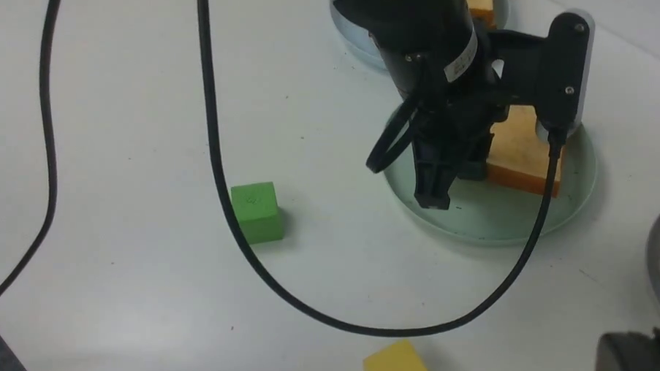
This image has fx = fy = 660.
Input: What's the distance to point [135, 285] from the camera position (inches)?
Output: 21.0 in
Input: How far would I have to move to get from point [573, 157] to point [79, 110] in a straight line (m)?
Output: 0.461 m
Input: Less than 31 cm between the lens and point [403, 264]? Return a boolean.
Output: false
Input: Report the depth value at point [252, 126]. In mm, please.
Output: 631 mm
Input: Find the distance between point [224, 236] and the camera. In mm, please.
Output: 556 mm
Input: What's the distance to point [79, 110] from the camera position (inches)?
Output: 25.8 in
